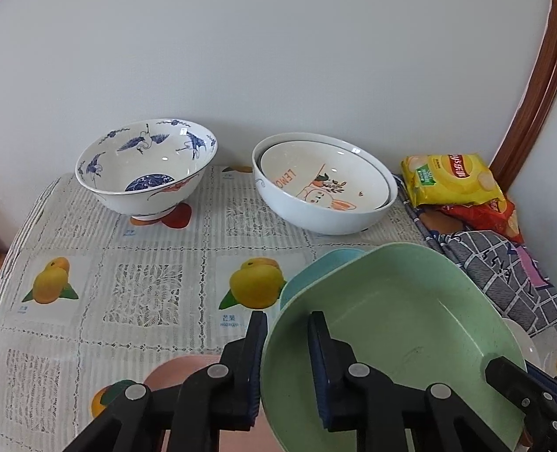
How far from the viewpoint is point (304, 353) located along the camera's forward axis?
0.116 meters

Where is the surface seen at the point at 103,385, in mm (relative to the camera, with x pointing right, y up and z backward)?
(-156, -134, -168)

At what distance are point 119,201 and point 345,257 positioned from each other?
24.8 cm

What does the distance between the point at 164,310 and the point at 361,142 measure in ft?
1.358

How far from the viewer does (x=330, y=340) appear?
93 millimetres

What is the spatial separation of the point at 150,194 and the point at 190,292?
0.106 meters

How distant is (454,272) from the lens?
0.138 meters

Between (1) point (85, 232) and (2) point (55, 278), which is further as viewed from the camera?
(1) point (85, 232)

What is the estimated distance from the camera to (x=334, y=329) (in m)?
0.129

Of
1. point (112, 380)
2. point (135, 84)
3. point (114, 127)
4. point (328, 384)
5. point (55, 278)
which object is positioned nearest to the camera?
point (328, 384)

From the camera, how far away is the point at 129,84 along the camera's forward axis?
317mm

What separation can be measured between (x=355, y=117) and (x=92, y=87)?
16.98 inches

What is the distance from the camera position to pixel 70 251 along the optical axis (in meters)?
0.260

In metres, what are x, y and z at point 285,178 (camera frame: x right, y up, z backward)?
(0.010, 0.071, -0.397)

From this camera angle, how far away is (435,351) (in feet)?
0.412

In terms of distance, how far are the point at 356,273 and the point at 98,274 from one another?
0.265 metres

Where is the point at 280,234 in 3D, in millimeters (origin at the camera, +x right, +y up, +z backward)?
(2, -11, -335)

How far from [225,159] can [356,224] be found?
0.247m

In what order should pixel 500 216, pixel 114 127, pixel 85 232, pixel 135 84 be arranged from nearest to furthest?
pixel 85 232 → pixel 135 84 → pixel 114 127 → pixel 500 216

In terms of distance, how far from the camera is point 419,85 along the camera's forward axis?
392mm

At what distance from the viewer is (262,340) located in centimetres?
9.8

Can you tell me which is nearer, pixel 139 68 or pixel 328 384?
pixel 328 384

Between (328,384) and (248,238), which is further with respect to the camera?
(248,238)
